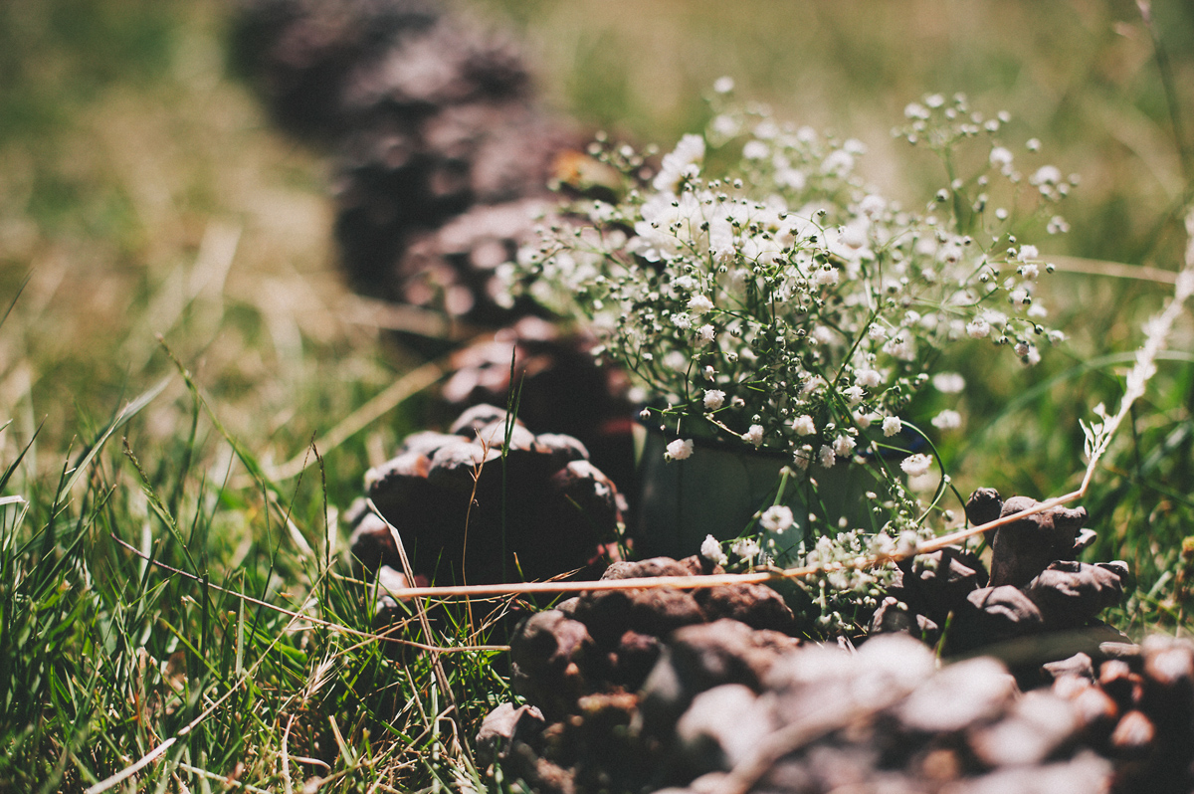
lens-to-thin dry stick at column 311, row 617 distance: 24 centimeters.
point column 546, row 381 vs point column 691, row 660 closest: Point column 691, row 660.
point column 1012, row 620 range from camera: 22 centimeters.
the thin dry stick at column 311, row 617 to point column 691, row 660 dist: 11 centimeters.
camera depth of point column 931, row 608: 24 centimeters.
